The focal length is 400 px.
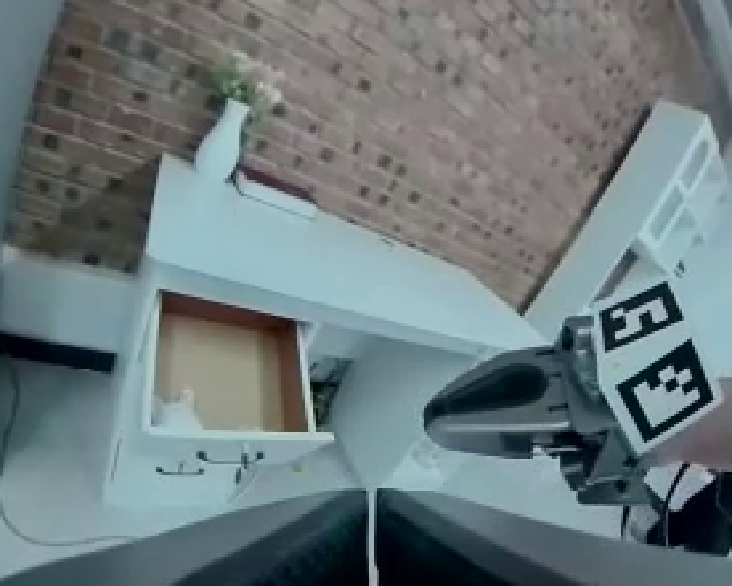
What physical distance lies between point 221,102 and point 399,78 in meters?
0.583

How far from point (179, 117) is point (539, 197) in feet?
5.171

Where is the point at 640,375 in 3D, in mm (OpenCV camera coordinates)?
(158, 48, 201)

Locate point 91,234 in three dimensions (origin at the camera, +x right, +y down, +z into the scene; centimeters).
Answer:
(-84.9, -18.1, 110.2)

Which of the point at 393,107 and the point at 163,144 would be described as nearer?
the point at 163,144

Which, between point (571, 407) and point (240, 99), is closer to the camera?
point (571, 407)

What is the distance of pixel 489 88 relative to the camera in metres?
1.394

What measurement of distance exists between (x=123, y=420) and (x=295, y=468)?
76.3 centimetres

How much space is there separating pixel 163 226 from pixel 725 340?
331.1cm

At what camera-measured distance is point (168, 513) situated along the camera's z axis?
3.235 feet

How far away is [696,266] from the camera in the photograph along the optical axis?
245.5cm

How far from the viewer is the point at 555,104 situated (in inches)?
61.23

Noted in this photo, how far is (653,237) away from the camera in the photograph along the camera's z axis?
1.837 m

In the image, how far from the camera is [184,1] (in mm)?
881

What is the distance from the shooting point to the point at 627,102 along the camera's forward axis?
1.715 metres

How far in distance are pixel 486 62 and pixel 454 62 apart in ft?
0.467

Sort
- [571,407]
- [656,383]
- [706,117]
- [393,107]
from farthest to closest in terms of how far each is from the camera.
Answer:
[706,117] > [393,107] > [571,407] > [656,383]

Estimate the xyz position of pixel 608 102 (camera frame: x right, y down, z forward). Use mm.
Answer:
(1178, -937, 1663)

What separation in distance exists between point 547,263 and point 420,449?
4.042ft

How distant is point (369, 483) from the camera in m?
1.443

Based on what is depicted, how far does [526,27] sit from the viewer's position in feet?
4.274

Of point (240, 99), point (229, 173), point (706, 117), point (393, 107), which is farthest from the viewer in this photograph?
point (706, 117)

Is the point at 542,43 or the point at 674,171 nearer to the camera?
the point at 542,43
